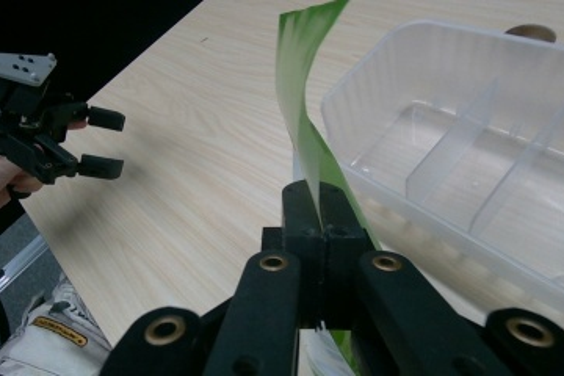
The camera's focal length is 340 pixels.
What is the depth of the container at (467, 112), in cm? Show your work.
Physical size ~ 21.3 cm
Edges: (466, 27), (466, 295)
Size in pixels = 295 - 27 = 268 px
Depth = focal length * physical size / size in pixels = 340 * 21.3 / 268 = 27.0 cm
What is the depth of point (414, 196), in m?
0.277
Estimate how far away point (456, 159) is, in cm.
30.6
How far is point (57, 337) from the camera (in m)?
0.356
